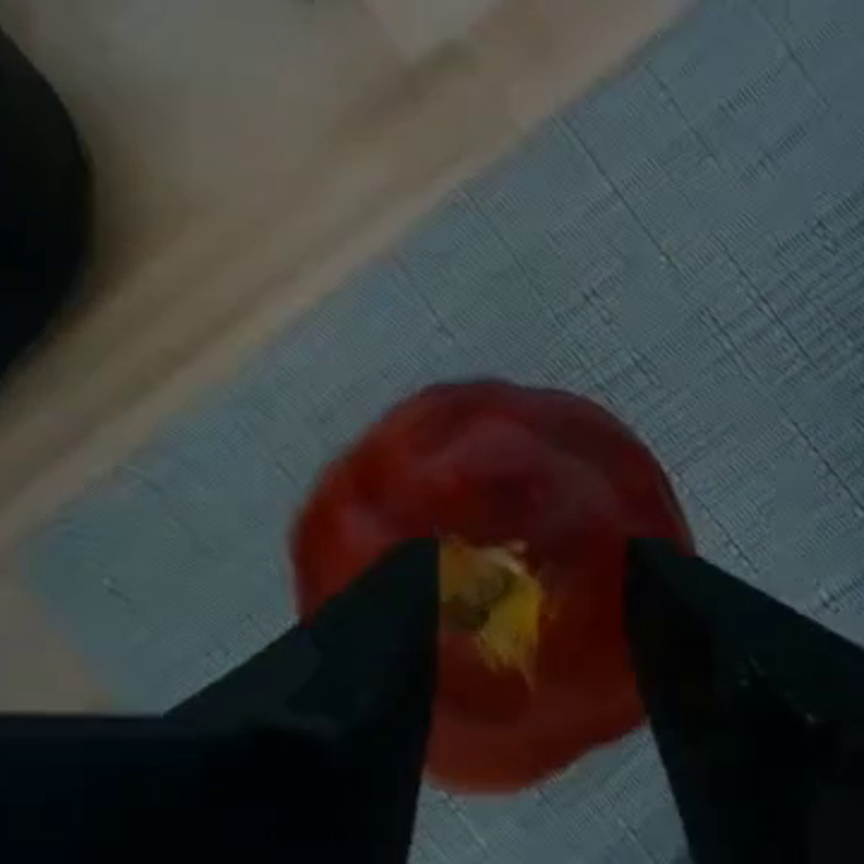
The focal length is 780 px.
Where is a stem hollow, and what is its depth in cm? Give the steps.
Position in the image: (498, 608)
Endpoints: (482, 663), (494, 546)
Span in pixels = sqrt((494 - 482)**2 + (663 - 546)**2) = 118 px
Physical span ~ 1.7 cm
Depth = focal length * physical span / span in pixels = 780 * 1.7 / 118 = 11.2 cm
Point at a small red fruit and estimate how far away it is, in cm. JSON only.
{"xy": [493, 469], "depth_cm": 12.1}
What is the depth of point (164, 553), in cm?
20.2
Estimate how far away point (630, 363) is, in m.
0.195
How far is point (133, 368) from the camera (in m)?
0.200
